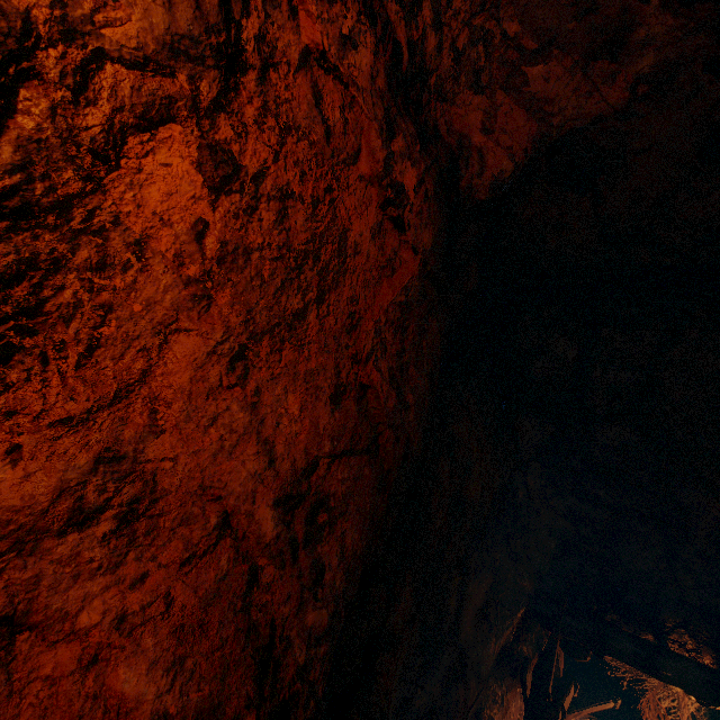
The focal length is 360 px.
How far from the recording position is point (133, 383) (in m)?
1.22

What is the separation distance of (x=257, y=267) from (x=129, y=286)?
47cm

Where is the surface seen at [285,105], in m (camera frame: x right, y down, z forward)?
(-0.33, -1.11, 1.57)

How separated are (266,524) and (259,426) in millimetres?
377

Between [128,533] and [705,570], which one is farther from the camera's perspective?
[705,570]

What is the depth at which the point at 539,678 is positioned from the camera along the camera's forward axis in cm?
463

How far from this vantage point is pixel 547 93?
254 centimetres

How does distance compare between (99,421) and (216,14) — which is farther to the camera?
(216,14)

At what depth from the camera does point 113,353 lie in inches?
46.4

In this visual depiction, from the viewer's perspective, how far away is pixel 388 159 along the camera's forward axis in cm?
205

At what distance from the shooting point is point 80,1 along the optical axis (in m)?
1.08

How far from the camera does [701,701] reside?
13.2ft

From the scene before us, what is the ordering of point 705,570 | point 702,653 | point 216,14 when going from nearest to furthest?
point 216,14
point 705,570
point 702,653

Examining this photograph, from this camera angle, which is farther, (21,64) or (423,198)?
(423,198)

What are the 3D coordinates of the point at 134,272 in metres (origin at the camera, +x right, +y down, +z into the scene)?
(-0.76, -0.29, 1.21)

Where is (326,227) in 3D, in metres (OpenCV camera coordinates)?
(-0.16, -0.64, 1.75)

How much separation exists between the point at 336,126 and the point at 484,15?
1.52m

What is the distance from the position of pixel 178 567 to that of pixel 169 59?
1.73 metres

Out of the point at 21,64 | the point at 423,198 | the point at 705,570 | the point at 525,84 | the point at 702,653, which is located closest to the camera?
the point at 21,64

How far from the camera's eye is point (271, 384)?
5.00ft

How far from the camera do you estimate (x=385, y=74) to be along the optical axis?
6.85 ft

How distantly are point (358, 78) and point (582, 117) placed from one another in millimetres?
1720

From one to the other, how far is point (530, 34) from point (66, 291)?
3131 mm
